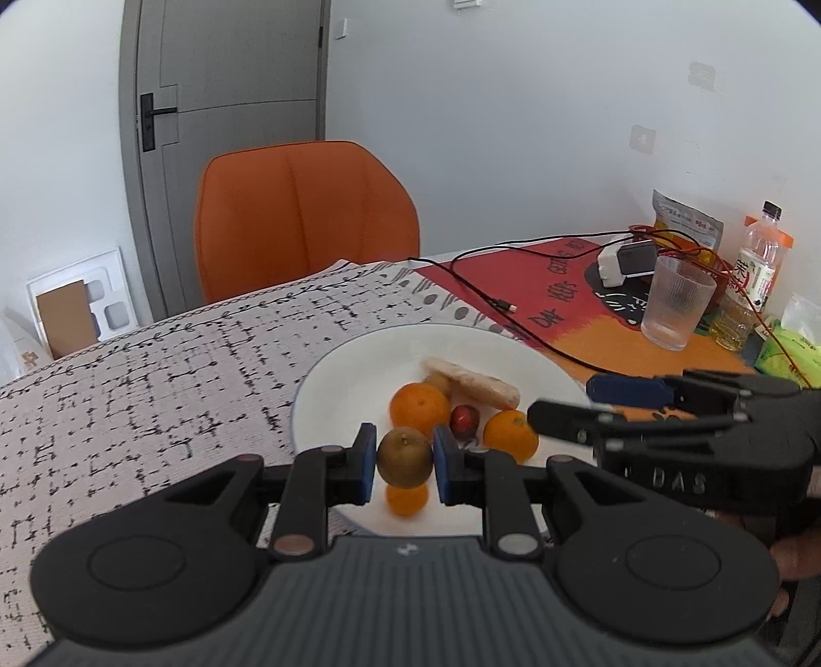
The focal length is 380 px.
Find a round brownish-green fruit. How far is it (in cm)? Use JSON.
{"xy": [403, 454], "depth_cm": 12.5}
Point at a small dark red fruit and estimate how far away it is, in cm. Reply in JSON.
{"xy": [466, 415], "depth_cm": 25.3}
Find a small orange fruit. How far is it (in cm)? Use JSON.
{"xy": [508, 431], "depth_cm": 23.1}
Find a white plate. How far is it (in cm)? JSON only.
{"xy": [349, 388], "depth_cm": 27.7}
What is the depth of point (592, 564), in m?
0.050
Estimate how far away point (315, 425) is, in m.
0.234
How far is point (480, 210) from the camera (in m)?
1.005
